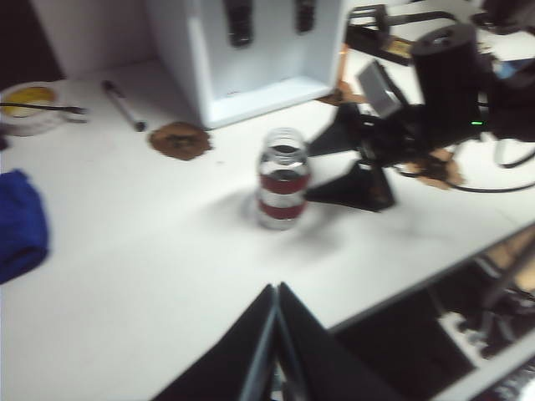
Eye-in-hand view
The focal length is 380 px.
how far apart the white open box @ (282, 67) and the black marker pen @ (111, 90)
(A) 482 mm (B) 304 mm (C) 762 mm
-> (B) 304 mm
